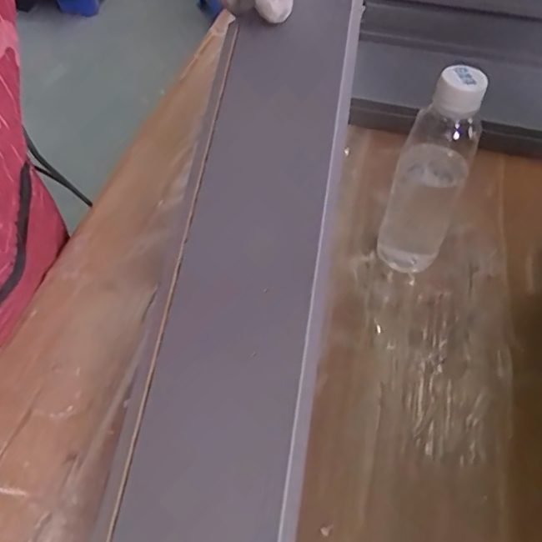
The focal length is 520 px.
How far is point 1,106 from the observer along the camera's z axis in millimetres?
264

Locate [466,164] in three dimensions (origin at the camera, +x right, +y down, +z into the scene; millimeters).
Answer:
(152, -83, 408)

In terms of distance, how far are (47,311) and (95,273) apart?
5.3cm

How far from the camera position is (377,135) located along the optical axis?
0.630m

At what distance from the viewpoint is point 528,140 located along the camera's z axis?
0.577 m

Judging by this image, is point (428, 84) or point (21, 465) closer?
point (21, 465)

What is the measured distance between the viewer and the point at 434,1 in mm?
689

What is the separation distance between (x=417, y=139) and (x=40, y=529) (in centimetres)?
38.8

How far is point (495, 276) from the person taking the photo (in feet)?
1.589

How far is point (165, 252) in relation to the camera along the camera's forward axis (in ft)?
1.662

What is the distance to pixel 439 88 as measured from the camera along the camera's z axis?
36.2 centimetres

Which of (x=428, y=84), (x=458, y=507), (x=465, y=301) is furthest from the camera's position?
(x=428, y=84)

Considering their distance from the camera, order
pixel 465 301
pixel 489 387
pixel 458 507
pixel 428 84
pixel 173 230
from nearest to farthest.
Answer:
pixel 458 507 < pixel 489 387 < pixel 465 301 < pixel 173 230 < pixel 428 84

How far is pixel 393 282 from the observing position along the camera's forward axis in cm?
48.0

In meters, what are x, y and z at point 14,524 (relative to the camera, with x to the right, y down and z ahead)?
(-0.171, 0.169, 0.350)

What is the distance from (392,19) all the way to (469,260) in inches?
16.07

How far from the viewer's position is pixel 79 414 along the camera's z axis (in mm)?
398

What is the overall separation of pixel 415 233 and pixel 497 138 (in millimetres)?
185

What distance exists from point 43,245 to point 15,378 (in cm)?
12.3

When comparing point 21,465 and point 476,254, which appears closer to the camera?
point 21,465

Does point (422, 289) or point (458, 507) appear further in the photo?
point (422, 289)

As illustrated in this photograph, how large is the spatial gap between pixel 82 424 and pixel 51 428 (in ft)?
0.075

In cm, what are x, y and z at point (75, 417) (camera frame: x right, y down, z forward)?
(-14.8, 11.1, 39.6)
